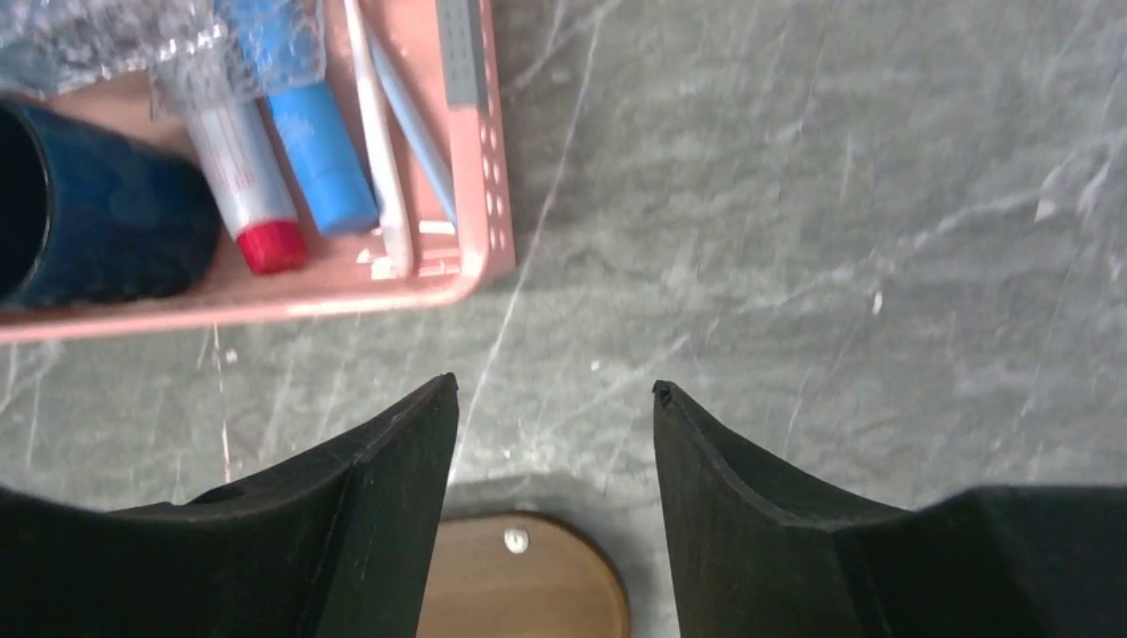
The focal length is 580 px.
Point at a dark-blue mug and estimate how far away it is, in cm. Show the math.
Pixel: (106, 205)
Endpoints: (110, 132), (110, 301)
Apparent size = 301 - 132 = 169 px
Physical size ≈ 7.7 cm
Distance = focal length × physical size / apparent size = 580 × 7.7 / 169 = 26.4 cm
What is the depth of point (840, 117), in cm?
24.8
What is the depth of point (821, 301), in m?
0.257
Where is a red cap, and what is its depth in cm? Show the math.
Pixel: (271, 245)
Endpoints: (266, 222), (277, 271)
Apparent size = √((277 - 266)² + (271 - 222)²) = 50 px
Physical size ≈ 2.4 cm
Distance = focal length × physical size / apparent size = 580 × 2.4 / 50 = 27.8 cm
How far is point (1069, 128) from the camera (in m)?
0.233
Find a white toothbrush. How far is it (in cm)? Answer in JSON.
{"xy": [374, 113], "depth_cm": 27.0}
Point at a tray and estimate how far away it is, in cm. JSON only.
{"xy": [448, 76], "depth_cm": 19.2}
